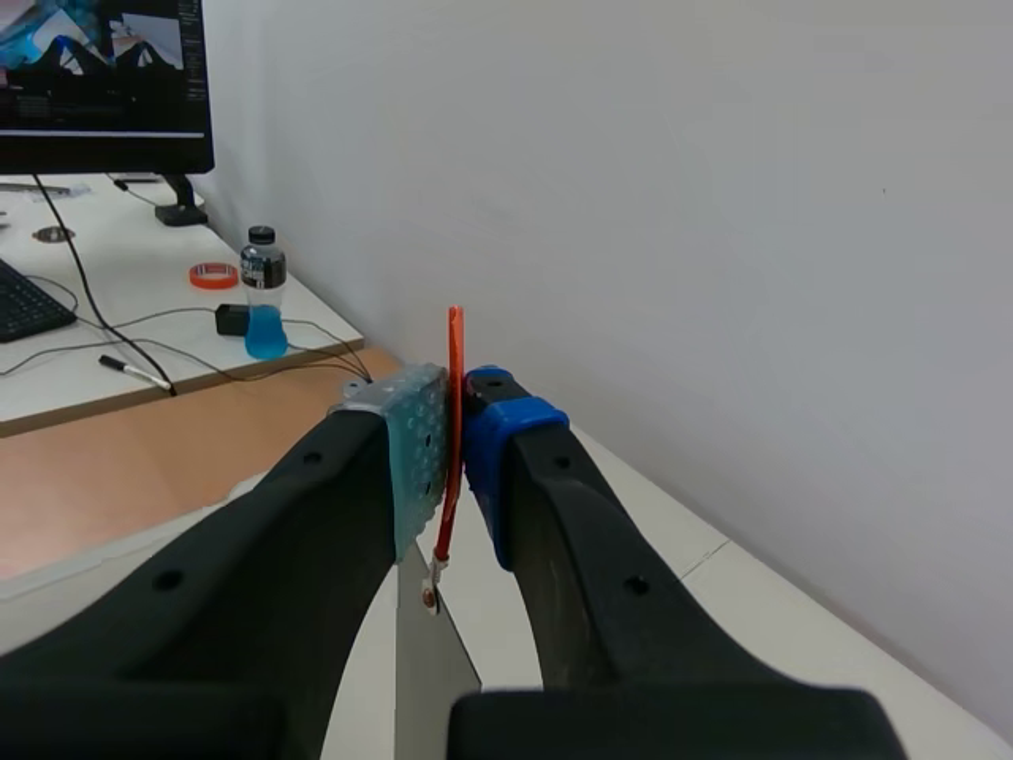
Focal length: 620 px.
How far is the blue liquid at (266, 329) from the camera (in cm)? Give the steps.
Real size ≈ 8.9 cm
Edge pixels: (266, 306), (266, 358)
Size in pixels = 358 - 306 = 52 px
Distance = focal length * real size / size in pixels = 620 * 8.9 / 52 = 106.1 cm
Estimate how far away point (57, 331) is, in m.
1.013
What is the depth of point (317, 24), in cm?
104.0
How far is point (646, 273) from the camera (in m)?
0.703
